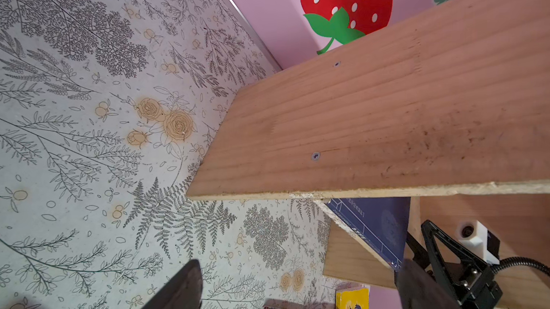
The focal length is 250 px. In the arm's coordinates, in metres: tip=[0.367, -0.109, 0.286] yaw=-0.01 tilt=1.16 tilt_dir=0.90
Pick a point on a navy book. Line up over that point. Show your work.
Navy book: pixel (378, 216)
Where the gripper would land: (81, 240)
Gap right in the picture ≈ 0.226 m
Gap up in the picture ≈ 0.021 m
Picture right, in the arm's axes = (cos(yaw), sin(yaw)) = (cos(-0.01), sin(-0.01)) = (1.000, -0.010)
Picture up, in the arm's axes = (-sin(yaw), cos(yaw)) = (0.010, 1.000)
Move = gap right × picture right + gap up × picture up = 0.226 × (1.000, -0.010) + 0.021 × (0.010, 1.000) = (0.226, 0.019) m
Target = tip + move = (0.367, -0.109) + (0.226, 0.019) = (0.593, -0.090) m
Distance to move = √(0.226² + 0.019²) = 0.227 m
Already lined up (within 0.02 m)? 0.227 ≥ 0.02, so no
